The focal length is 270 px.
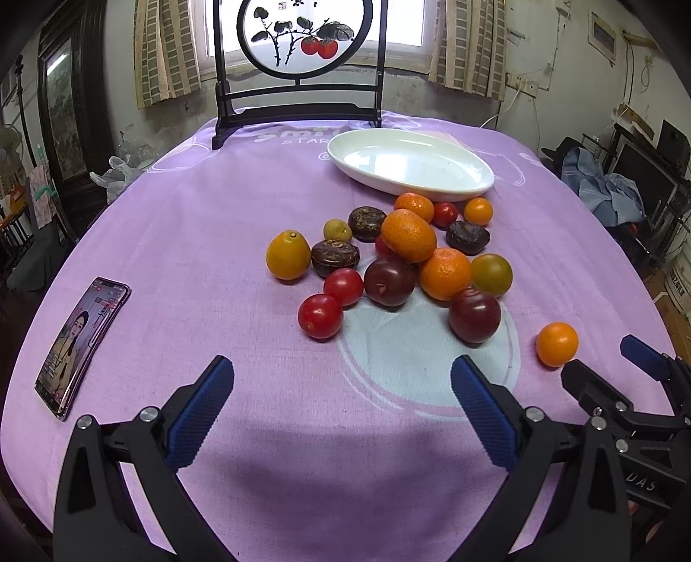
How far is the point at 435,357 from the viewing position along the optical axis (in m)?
0.180

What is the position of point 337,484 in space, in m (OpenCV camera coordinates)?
(-0.002, 0.117, 0.124)

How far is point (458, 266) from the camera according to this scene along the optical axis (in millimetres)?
195

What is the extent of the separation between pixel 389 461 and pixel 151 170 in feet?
1.867

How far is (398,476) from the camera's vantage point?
0.126 metres

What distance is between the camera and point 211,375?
9.0cm

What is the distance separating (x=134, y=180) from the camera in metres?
0.795

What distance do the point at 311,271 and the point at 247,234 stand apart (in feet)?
0.295

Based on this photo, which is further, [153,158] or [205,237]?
[153,158]

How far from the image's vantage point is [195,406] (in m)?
0.074

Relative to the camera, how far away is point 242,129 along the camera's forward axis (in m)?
0.541

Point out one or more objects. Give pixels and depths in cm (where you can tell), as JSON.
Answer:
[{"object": "purple cloth", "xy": [172, 259], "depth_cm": 24.1}, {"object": "phone", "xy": [82, 346]}, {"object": "yellow kumquat", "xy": [288, 255], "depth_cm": 20.5}, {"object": "white dish", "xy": [480, 184]}, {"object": "lone orange", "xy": [557, 344], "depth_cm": 15.3}, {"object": "round painted panel", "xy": [302, 34]}]

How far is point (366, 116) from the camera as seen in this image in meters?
0.488

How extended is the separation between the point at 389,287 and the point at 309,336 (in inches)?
2.70

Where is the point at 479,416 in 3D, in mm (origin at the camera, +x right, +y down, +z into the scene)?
(51, 49, 81)

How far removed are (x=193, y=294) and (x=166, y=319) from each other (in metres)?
0.034

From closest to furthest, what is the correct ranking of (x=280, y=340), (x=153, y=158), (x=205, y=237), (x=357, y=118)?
(x=280, y=340), (x=205, y=237), (x=357, y=118), (x=153, y=158)

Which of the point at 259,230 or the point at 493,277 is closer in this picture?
the point at 493,277
